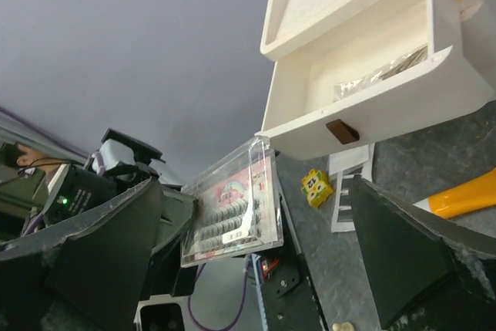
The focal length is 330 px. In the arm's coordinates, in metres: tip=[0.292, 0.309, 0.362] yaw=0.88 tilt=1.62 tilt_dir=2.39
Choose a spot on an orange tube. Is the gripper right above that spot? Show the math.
Orange tube: pixel (485, 192)
Going straight down, the gripper lands: right of the picture
Gap right in the picture ≈ 0.031 m (as if seen from straight overhead; perspective puts the point's pixel left of the landing spot)
Gap up in the picture ≈ 0.140 m
Picture right, in the arm's axes = (cos(yaw), sin(yaw)) = (cos(0.88), sin(0.88)) = (0.637, 0.771)
Picture up, in the arm's axes = (-sin(yaw), cos(yaw)) = (-0.771, 0.637)
Move = gap right × picture right + gap up × picture up = 0.031 × (0.637, 0.771) + 0.140 × (-0.771, 0.637) = (-0.088, 0.113) m
Target = tip + move = (0.292, 0.309) + (-0.088, 0.113) = (0.204, 0.422) m
Length of the move = √((-0.088)² + 0.113²) = 0.143 m
Lined up (within 0.02 m)? 0.143 ≥ 0.02, so no
